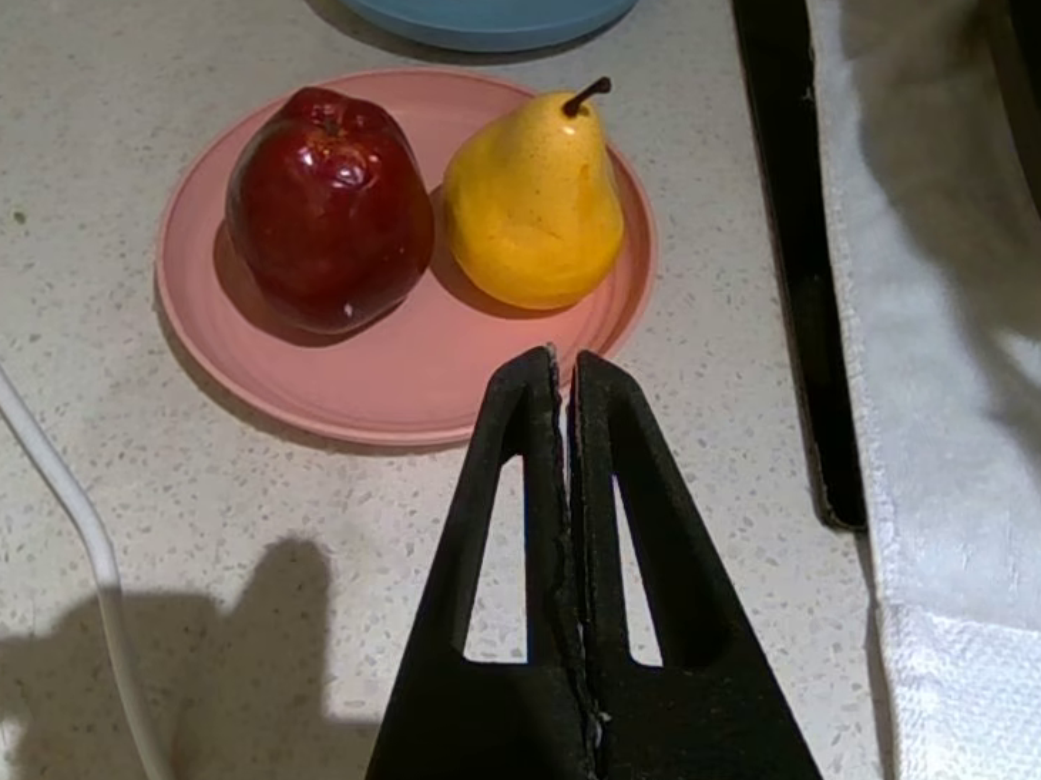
Hauling the red apple over to the yellow pear, which side of the red apple is the trailing side, right or left?
A. left B. right
A

If the red apple is nudged a bit to the right in the camera view, does the horizontal gap between it and the yellow pear shrink?
A. yes B. no
A

